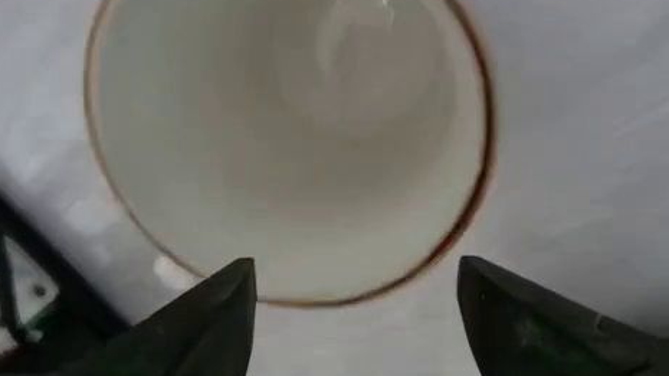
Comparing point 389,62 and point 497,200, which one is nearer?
point 389,62

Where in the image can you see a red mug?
(284, 114)

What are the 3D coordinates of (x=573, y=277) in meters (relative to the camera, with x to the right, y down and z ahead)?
(0.116, 0.044, 0.230)

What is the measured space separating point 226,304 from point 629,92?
0.188 meters

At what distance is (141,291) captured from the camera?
290 millimetres

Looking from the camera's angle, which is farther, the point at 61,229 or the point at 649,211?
the point at 61,229

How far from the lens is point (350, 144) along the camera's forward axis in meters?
0.208

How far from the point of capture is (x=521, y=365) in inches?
3.15

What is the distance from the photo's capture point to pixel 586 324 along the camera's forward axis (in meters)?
0.071

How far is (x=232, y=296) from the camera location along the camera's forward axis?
82 millimetres

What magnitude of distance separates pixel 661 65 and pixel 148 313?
0.302 metres

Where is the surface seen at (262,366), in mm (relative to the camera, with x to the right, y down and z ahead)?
(-47, 115, 295)

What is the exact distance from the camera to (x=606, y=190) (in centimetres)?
21.0

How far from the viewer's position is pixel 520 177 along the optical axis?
215 mm

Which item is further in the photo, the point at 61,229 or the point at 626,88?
the point at 61,229

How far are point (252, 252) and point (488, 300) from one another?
0.371 feet

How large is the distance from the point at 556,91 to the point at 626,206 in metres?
0.063

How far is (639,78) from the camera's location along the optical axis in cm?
18.9
